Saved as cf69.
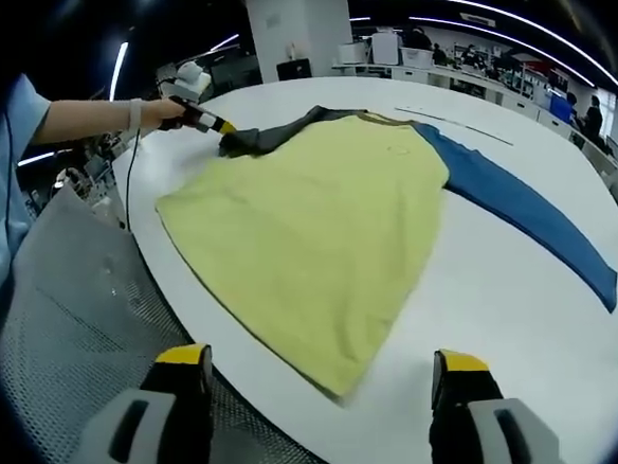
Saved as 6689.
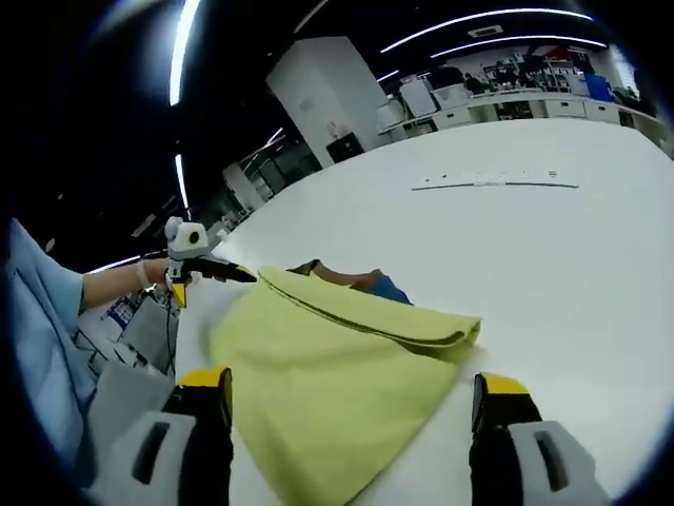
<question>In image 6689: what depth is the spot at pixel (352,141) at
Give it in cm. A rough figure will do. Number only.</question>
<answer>233</answer>
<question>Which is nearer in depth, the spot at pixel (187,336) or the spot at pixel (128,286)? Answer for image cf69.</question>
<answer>spot at pixel (187,336)</answer>
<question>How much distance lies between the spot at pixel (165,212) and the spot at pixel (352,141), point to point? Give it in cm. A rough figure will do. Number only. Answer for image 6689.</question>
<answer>493</answer>
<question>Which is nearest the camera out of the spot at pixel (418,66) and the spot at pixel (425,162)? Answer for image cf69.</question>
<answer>spot at pixel (425,162)</answer>
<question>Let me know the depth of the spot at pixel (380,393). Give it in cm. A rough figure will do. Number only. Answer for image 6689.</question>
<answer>13</answer>
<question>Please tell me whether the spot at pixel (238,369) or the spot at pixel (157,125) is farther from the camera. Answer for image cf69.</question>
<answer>spot at pixel (157,125)</answer>
